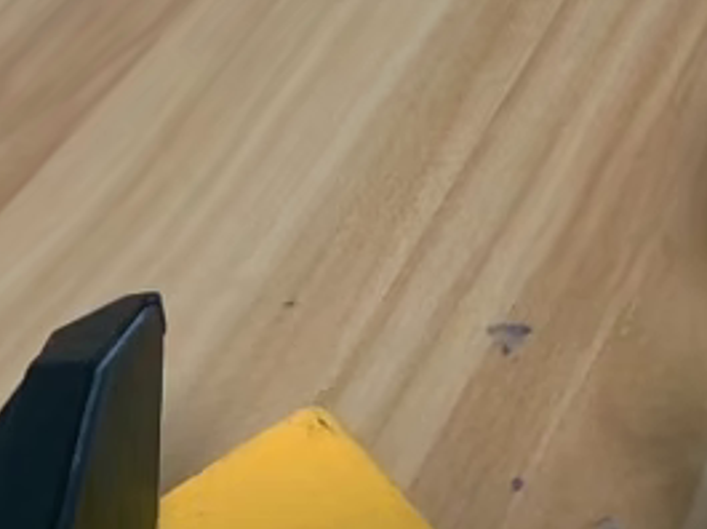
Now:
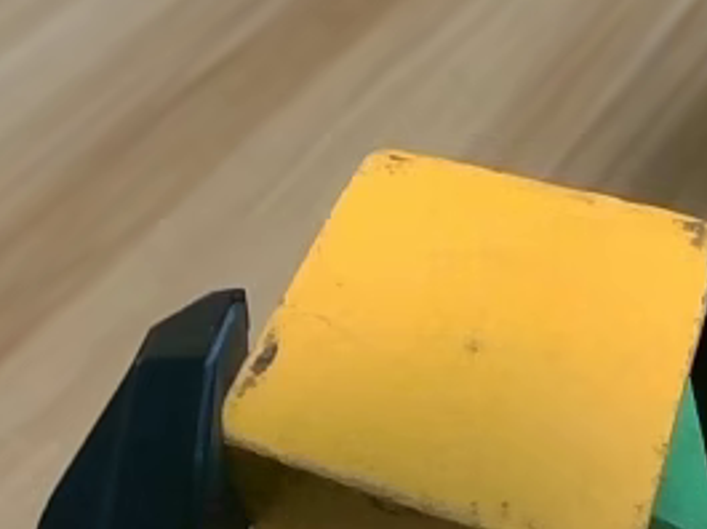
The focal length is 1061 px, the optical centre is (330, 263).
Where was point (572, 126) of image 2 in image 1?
out of view
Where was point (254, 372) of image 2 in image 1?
moved
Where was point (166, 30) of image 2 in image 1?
out of view
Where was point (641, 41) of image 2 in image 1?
out of view
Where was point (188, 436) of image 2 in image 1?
on the gripper
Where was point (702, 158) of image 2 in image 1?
out of view
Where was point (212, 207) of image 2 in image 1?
out of view
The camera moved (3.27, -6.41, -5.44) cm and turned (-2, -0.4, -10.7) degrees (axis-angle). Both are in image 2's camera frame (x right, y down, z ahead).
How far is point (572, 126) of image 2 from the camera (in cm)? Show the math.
Match in image 1: out of view, so can't triangulate
Depth by eye ≈ 32.0 cm
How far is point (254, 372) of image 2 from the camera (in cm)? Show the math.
Match in image 1: it moved, so can't triangulate
Depth by eye ≈ 10.1 cm
